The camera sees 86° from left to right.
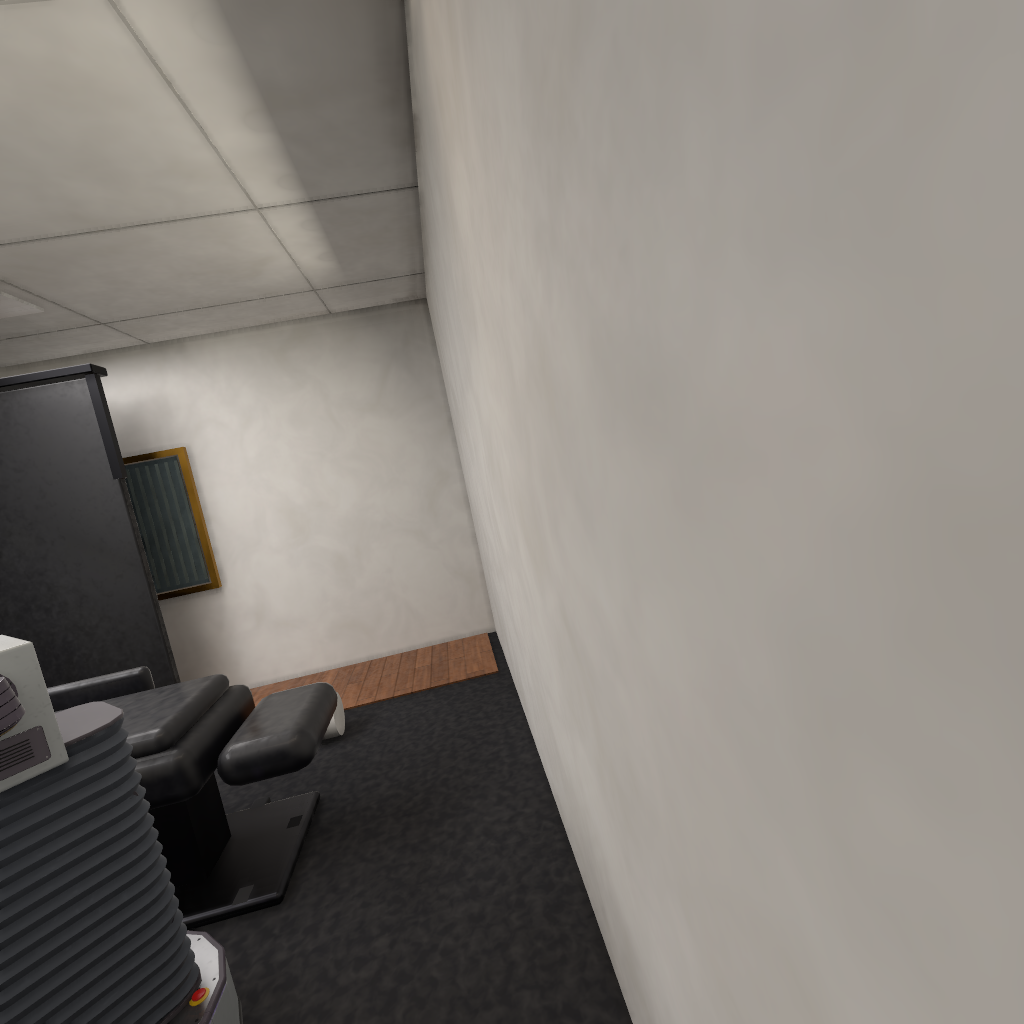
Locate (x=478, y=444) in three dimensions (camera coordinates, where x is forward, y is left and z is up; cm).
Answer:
(237.1, 14.7, 29.6)

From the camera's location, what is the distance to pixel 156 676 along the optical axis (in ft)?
12.579

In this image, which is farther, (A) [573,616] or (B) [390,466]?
(B) [390,466]

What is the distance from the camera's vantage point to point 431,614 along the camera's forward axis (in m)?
4.663

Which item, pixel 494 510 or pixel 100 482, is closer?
pixel 494 510

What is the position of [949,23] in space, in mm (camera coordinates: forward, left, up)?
(173, -140, 156)

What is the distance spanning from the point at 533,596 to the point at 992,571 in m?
1.394

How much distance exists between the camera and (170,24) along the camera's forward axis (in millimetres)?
1550

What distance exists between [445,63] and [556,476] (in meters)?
0.932

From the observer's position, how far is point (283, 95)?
6.262ft

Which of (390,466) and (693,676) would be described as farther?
(390,466)

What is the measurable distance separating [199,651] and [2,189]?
3.391 meters

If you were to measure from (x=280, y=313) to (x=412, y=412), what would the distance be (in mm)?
1221

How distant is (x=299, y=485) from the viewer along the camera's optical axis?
14.548 feet

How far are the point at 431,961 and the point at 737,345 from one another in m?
2.060

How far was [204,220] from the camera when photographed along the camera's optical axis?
261.5 centimetres

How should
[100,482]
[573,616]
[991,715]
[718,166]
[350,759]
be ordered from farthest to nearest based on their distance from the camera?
[100,482] → [350,759] → [573,616] → [718,166] → [991,715]

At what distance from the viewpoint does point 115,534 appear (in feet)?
12.220

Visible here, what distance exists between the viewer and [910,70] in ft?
0.617

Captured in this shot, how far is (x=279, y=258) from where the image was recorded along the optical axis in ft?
10.459

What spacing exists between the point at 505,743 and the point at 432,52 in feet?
9.226

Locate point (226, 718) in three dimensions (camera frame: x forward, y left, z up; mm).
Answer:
(2293, 1209, -875)

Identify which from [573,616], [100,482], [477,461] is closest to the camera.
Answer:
[573,616]
